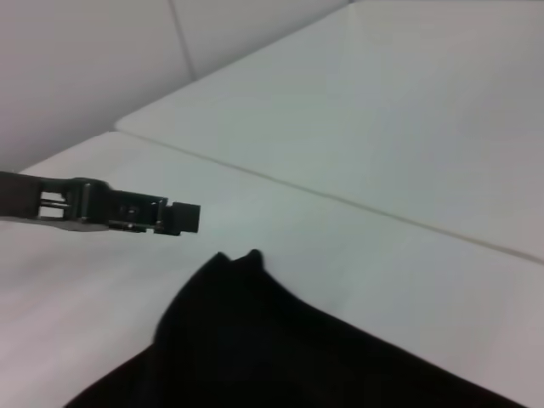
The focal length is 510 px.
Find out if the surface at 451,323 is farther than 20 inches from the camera no
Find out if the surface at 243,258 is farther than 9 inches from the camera yes
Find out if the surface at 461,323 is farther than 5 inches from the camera yes
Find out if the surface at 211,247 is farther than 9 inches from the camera yes
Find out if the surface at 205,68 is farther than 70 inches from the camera no
